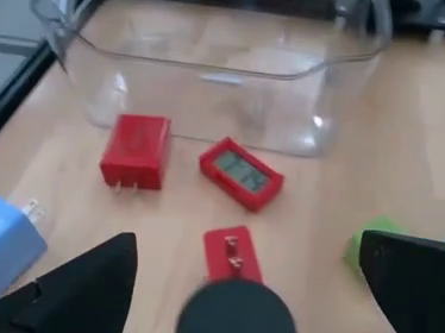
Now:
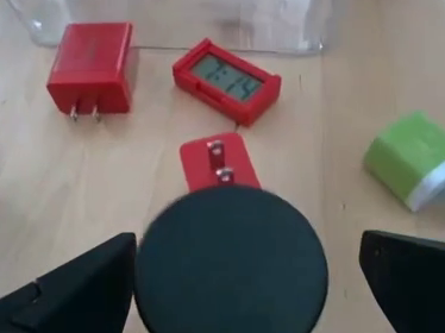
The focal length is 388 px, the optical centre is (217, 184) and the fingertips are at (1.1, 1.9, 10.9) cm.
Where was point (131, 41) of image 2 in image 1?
[168, 133]
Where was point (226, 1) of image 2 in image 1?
[246, 104]
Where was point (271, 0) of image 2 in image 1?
[282, 108]
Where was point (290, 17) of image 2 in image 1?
[297, 124]
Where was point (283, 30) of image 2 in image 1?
[290, 134]
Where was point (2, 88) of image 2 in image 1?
[61, 156]
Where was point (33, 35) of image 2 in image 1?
[90, 115]
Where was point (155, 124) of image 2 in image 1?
[181, 202]
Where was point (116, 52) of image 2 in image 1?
[155, 142]
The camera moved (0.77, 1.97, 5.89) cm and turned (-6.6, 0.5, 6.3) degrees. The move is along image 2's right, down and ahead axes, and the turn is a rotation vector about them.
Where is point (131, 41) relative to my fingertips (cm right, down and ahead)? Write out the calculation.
Same point in image 1: (168, 133)
Lens distortion: small
Without the rotation = (168, 133) rotated by (6.6, -0.5, -6.3) degrees = (156, 93)
Parallax in y = 93 − 41 = 52 px
Pixels from centre = 93 − 184 = -91 px
Depth = (focal length × move down − pixels from centre × move ahead) ÷ parallax = (388 × 1.97 − (-91) × 5.89) ÷ 52 = (764.36 − (-535.99)) ÷ 52 = 1300.35 ÷ 52 = 25.0 cm
Right of the camera = (x − centre x) × depth ÷ focal length = (131 − 217) × 25.0 ÷ 388 = -5.5 cm
Down from the camera = (y − centre y) × depth ÷ focal length = (41 − 184) × 25.0 ÷ 388 = -9.2 cm
From the fingertips = (right, down, depth) − fingertips = (-5.5, -9.2, 25.0) − (1.1, 1.9, 10.9) = (-6.6, -11.1, 14.1) cm
Is that point where the fingertips would close? no
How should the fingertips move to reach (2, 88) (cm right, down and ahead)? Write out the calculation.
Same point in image 1: (61, 156)
Lens distortion: small
Without the rotation = (61, 156) rotated by (6.6, -0.5, -6.3) degrees = (50, 128)
Parallax in x = 50 − 2 = 48 px
Pixels from centre = 50 − 217 = -167 px
Depth = (focal length × move right − pixels from centre × move ahead) ÷ parallax = (388 × 0.77 − (-167) × 5.89) ÷ 48 = (298.76 − (-983.63)) ÷ 48 = 1282.39 ÷ 48 = 26.7 cm
Right of the camera = (x − centre x) × depth ÷ focal length = (2 − 217) × 26.7 ÷ 388 = -14.8 cm
Down from the camera = (y − centre y) × depth ÷ focal length = (88 − 184) × 26.7 ÷ 388 = -6.6 cm
From the fingertips = (right, down, depth) − fingertips = (-14.8, -6.6, 26.7) − (1.1, 1.9, 10.9) = (-15.9, -8.5, 15.8) cm
Is that point where the fingertips would close? no
